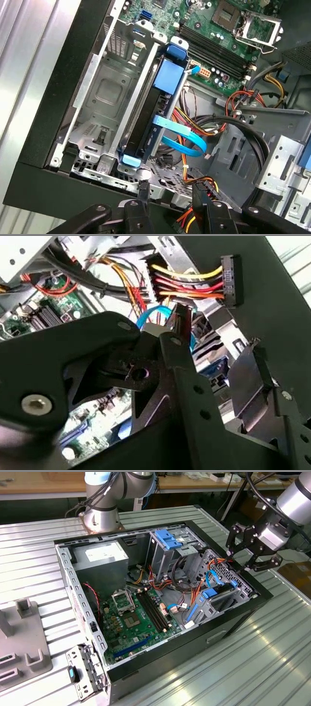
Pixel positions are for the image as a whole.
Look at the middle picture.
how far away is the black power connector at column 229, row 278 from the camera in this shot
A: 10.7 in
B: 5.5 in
B
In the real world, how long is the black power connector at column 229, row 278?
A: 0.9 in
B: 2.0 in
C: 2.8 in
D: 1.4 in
A
